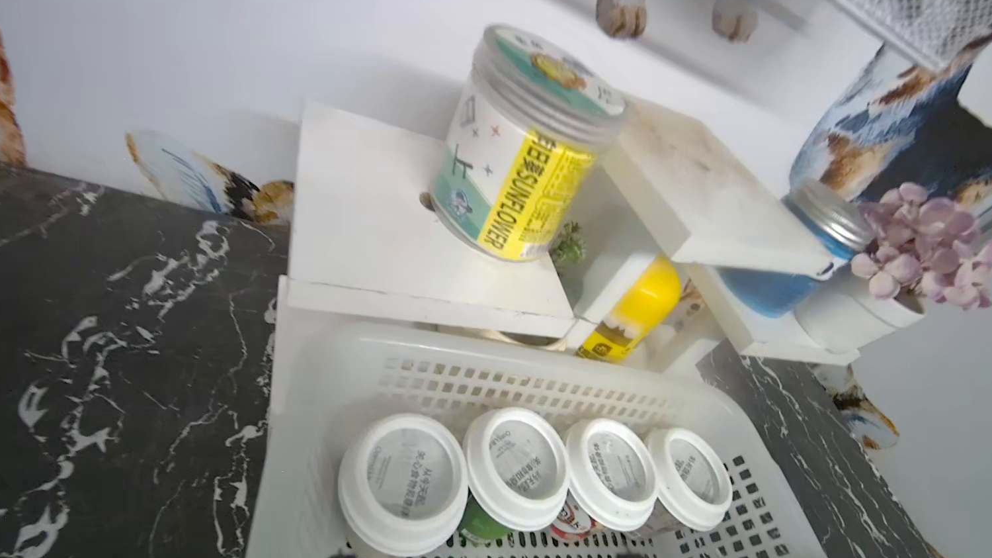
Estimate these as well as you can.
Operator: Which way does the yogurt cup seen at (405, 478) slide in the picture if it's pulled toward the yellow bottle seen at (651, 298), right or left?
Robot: Right
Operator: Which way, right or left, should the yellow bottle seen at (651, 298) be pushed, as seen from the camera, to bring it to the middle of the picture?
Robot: Left
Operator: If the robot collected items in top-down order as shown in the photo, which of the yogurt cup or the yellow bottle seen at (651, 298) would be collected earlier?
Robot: The yellow bottle
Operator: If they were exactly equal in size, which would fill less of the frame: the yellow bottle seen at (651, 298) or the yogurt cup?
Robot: The yellow bottle
